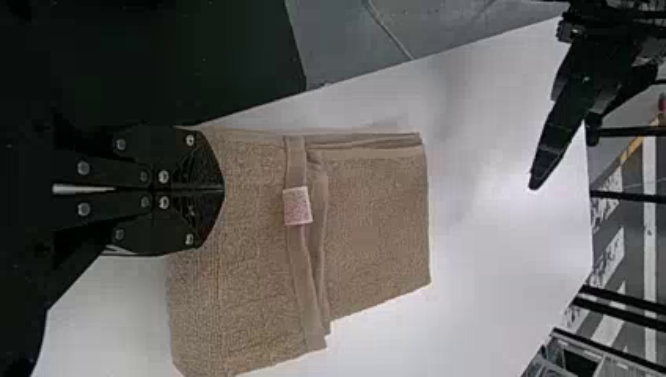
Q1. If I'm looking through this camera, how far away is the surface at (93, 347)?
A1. Depth: 22.6 centimetres.

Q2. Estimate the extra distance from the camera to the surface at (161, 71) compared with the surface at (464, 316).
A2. Roughly 16.3 centimetres.

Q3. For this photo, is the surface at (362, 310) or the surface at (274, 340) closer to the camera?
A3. It's the surface at (274, 340).

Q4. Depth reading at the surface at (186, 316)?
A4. Roughly 24.3 centimetres.

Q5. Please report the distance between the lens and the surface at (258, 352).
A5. Approximately 26.4 centimetres.

